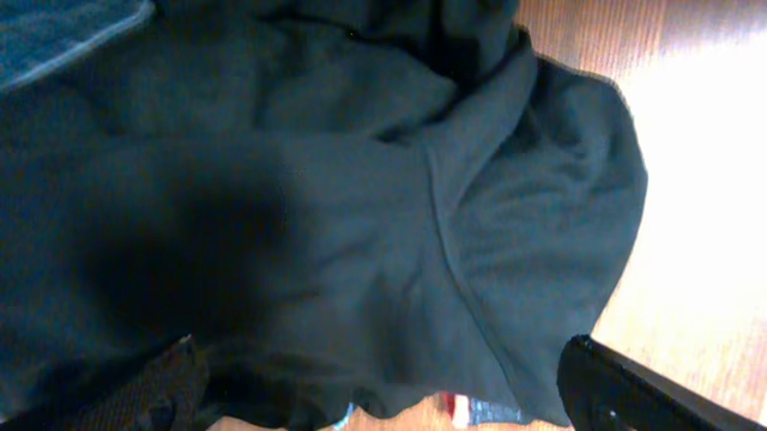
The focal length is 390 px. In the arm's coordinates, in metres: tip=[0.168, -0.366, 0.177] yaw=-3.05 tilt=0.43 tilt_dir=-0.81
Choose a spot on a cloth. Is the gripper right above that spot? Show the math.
Cloth: pixel (324, 186)
Spot straight below the gripper: (435, 269)
Offset right in the picture ≈ -0.043 m
Offset up in the picture ≈ 0.040 m
Picture right, in the arm's axes = (cos(yaw), sin(yaw)) = (cos(-3.05), sin(-3.05)) = (-0.996, -0.091)
Picture up, in the arm's axes = (-sin(yaw), cos(yaw)) = (0.091, -0.996)
Move = offset right × picture right + offset up × picture up = -0.043 × (-0.996, -0.091) + 0.040 × (0.091, -0.996) = (0.046, -0.036) m
Goal = tip + move = (0.168, -0.366) + (0.046, -0.036) = (0.214, -0.402) m
Length of the move = √(0.046² + (-0.036)²) = 0.058 m
Lined up (within 0.02 m)? 0.058 ≥ 0.02, so no
